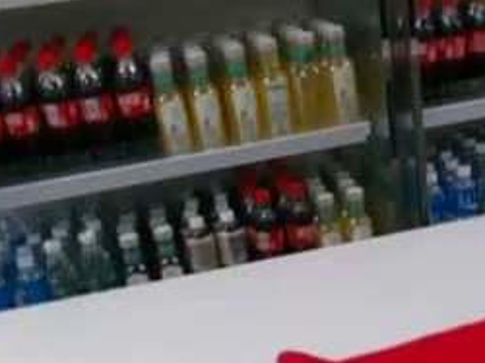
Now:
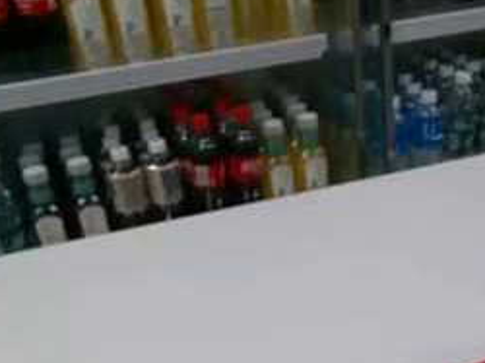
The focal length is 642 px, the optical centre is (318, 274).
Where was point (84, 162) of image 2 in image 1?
[167, 229]
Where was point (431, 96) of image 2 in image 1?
[466, 170]
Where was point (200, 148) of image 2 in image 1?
[262, 218]
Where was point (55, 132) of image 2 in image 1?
[146, 206]
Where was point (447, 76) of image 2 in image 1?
[481, 153]
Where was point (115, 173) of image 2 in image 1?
[192, 239]
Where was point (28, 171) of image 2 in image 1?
[123, 237]
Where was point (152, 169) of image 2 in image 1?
[222, 235]
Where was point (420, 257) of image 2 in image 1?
[355, 292]
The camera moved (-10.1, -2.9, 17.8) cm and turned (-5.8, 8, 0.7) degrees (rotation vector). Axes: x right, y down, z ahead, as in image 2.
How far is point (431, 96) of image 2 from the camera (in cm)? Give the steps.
Same point in image 1: (466, 170)
Lens distortion: small
Corrected for the turn = (466, 170) rotated by (5.8, -8, -0.7) degrees = (374, 104)
Parallax in x = 374 - 431 = -57 px
Pixels from centre = 374 - 318 = 56 px
Depth = (focal length * move right - pixels from centre * move ahead) / parallax = (642 * (-10.1) - 56 * 17.8) / (-57) = (-6484.2 - 996.8) / (-57) = -7481 / (-57) = 131.2 cm
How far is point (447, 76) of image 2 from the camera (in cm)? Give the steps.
Same point in image 1: (481, 153)
Lens distortion: small
Corrected for the turn = (481, 153) rotated by (5.8, -8, -0.7) degrees = (389, 87)
Parallax in x = 389 - 447 = -58 px
Pixels from centre = 389 - 318 = 71 px
Depth = (focal length * move right - pixels from centre * move ahead) / parallax = (642 * (-10.1) - 71 * 17.8) / (-58) = (-6484.2 - 1263.8) / (-58) = -7748 / (-58) = 133.6 cm
